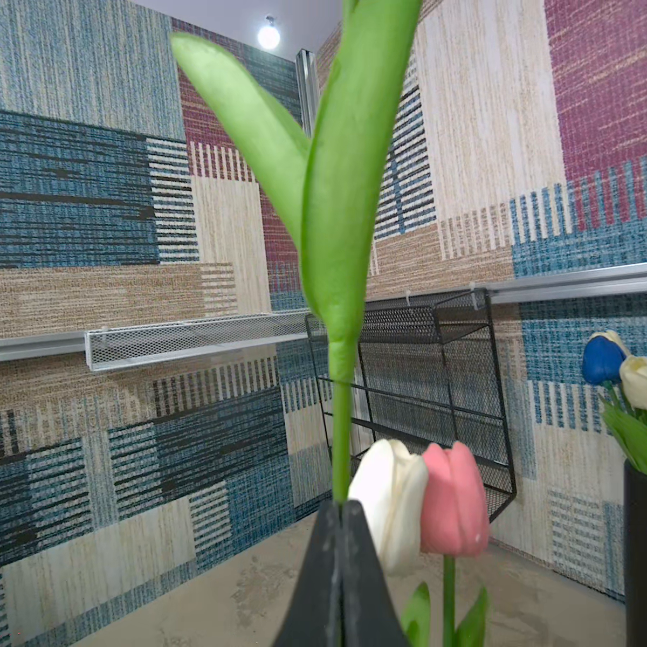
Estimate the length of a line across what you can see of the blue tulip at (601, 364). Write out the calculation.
Real size: about 4.0 cm
Edge pixels: (598, 384), (607, 339)
Size in pixels = sqrt((607 - 598)^2 + (384 - 339)^2) = 46 px
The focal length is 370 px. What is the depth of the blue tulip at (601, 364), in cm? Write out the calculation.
Distance = focal length * real size / size in pixels = 370 * 4.0 / 46 = 32.2 cm
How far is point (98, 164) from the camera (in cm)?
60.2
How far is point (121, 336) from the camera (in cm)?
56.7
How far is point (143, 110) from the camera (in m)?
0.647
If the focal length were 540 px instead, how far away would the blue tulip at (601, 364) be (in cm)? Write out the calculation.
Distance = focal length * real size / size in pixels = 540 * 4.0 / 46 = 47.0 cm
